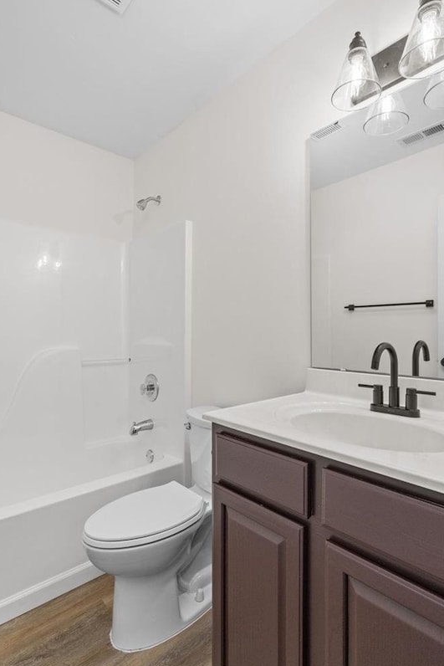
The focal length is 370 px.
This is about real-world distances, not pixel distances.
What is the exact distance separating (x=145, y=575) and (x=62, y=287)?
1.70 metres

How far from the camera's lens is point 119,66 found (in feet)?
5.91

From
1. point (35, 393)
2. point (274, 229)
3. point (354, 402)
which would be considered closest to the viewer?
point (354, 402)

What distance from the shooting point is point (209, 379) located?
200cm

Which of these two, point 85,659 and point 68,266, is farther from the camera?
point 68,266

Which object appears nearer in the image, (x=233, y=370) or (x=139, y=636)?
(x=139, y=636)

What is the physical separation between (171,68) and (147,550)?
7.03ft

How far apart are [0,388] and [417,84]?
2397mm

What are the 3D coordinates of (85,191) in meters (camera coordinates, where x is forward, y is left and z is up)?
(2.51, 0.92, 0.97)

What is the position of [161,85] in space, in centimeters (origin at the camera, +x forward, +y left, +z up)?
(193, 32, 131)

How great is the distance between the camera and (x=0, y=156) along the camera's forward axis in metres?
2.17

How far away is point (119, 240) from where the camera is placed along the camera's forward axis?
2.66 metres

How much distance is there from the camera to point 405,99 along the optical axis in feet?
3.94

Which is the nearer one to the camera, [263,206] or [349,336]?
[349,336]

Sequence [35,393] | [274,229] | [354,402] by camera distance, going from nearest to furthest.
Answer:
[354,402] → [274,229] → [35,393]

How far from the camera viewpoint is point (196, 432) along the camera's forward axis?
1.77 metres

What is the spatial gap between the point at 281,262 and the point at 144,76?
4.01 ft

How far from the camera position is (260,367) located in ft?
5.67

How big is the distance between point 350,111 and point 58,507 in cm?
208

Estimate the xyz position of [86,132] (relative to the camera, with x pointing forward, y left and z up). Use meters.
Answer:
(2.37, 0.87, 1.29)

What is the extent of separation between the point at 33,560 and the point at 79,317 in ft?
4.42

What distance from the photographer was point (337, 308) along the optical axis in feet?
4.71

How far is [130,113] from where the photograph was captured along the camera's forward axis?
7.11ft
